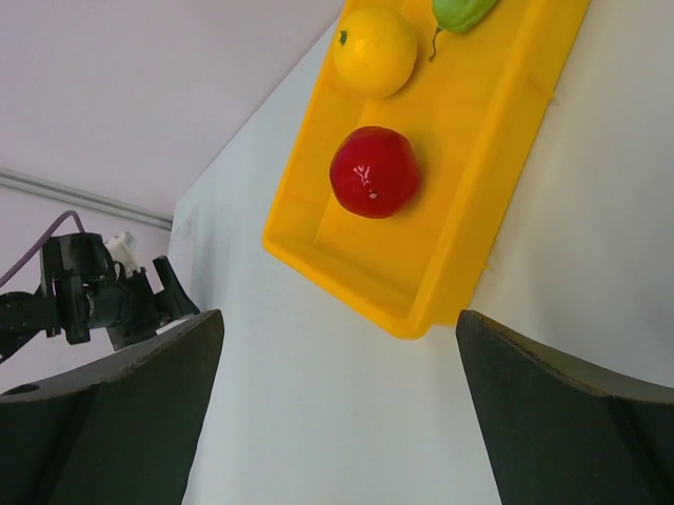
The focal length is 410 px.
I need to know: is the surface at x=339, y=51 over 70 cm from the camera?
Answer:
no
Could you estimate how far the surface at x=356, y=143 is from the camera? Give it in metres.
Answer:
That's 0.334 m.
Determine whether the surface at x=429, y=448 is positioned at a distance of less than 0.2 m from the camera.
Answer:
no
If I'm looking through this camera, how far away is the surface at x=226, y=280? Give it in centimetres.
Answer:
62.5 cm.
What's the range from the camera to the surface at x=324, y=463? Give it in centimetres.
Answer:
It's 37.7 cm away.
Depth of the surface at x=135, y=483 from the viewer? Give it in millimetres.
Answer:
Somewhere near 90 mm.
